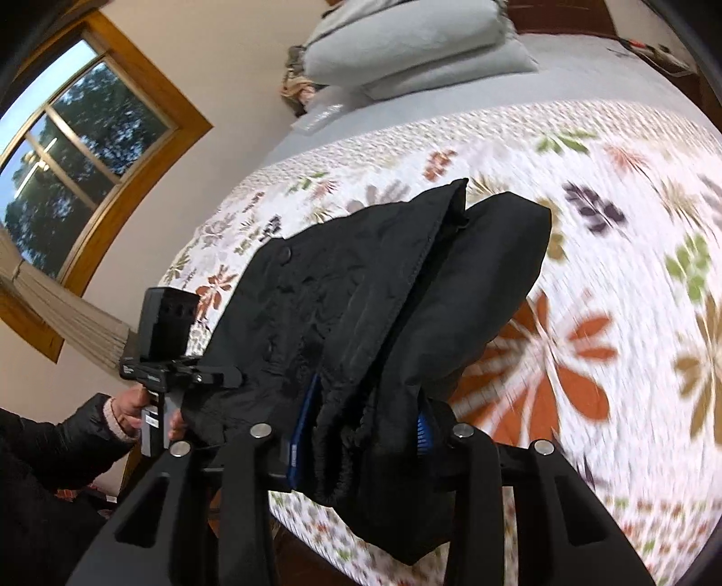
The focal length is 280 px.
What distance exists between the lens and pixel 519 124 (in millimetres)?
359

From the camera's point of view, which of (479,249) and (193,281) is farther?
(193,281)

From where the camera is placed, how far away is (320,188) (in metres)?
0.594

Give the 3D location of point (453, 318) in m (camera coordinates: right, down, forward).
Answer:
(0.041, 0.005, 0.117)

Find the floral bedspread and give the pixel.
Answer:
[609, 271]

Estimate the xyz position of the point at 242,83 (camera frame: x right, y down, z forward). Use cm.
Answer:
(-82.4, -156.6, 133.3)

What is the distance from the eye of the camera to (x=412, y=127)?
0.563m

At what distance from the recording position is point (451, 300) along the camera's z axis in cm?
12.0

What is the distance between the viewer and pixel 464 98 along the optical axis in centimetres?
52.9

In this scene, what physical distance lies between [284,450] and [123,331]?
4.912ft

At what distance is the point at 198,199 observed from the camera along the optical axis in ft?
4.461

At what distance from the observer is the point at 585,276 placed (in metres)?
0.184

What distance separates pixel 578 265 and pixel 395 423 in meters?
0.223

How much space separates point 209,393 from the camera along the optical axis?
0.704 ft

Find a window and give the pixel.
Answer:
[68, 158]

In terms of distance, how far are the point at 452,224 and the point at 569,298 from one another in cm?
14.2

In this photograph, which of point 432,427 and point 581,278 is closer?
point 432,427

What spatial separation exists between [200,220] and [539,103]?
5.536ft
